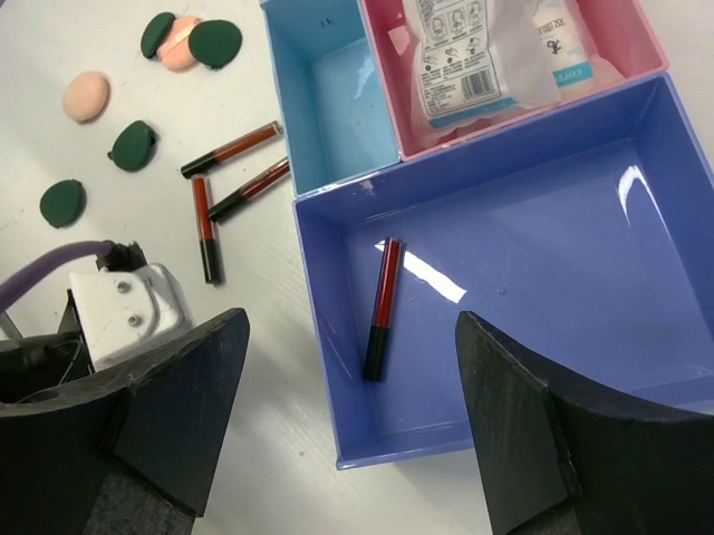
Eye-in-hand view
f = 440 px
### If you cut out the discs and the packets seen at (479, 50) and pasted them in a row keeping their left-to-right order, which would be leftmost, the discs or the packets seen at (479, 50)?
the discs

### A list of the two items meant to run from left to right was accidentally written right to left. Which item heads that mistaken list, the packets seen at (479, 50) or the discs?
the packets

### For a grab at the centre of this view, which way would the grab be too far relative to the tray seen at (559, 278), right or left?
left

